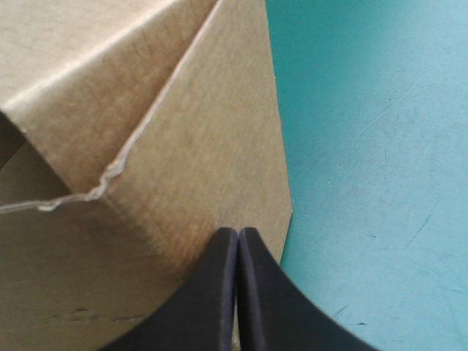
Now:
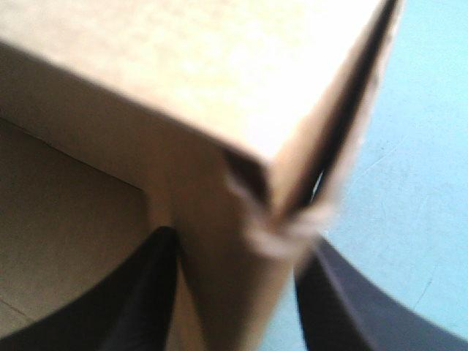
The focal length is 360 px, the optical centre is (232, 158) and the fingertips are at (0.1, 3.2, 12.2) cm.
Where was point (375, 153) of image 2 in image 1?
[381, 104]
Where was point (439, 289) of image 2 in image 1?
[438, 224]
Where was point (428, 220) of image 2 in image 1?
[431, 161]
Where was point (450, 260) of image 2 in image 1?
[451, 197]
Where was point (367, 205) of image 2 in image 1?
[370, 155]
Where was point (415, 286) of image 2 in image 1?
[414, 222]
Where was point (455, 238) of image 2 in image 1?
[458, 176]
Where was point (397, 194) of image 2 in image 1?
[402, 140]
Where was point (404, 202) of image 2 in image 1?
[408, 147]
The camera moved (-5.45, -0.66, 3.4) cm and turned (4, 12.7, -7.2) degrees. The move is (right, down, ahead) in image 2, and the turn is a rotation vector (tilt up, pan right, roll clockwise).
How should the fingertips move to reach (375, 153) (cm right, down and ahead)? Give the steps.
In image 1: (381, 104)
Lens distortion: small
With the camera's turn undone = (381, 104) rotated by (-4, -12.7, 7.2) degrees = (297, 145)
Shift in x = 297 - 375 = -78 px
Pixels from centre = 297 - 232 = 65 px
Depth = (focal length · move right - pixels from centre · move ahead) / shift = (360 · (-5.45) - 65 · 3.4) / (-78) = (-1962 - 221) / (-78) = -2183 / (-78) = 28.0 cm
Right of the camera = (x - centre x) · depth / focal length = (375 - 232) · 28.0 / 360 = 11.1 cm
Down from the camera = (y - centre y) · depth / focal length = (153 - 158) · 28.0 / 360 = -0.4 cm
From the fingertips = (right, down, depth) - fingertips = (11.1, -0.4, 28.0) - (0.1, 3.2, 12.2) = (11.0, -3.6, 15.8) cm
Between the fingers? no
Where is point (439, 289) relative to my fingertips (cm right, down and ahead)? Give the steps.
In image 1: (438, 224)
Lens distortion: small
With the camera's turn undone = (438, 224) rotated by (-4, -12.7, 7.2) degrees = (335, 262)
Shift in x = 335 - 439 = -104 px
Pixels from centre = 335 - 232 = 103 px
Depth = (focal length · move right - pixels from centre · move ahead) / shift = (360 · (-5.45) - 103 · 3.4) / (-104) = (-1962 - 350.2) / (-104) = -2312.2 / (-104) = 22.2 cm
Right of the camera ≈ 12.6 cm
Down from the camera ≈ 8.0 cm
From the fingertips = (right, down, depth) - fingertips = (12.6, 8.0, 22.2) - (0.1, 3.2, 12.2) = (12.5, 4.8, 10.0) cm
Between the fingers? no
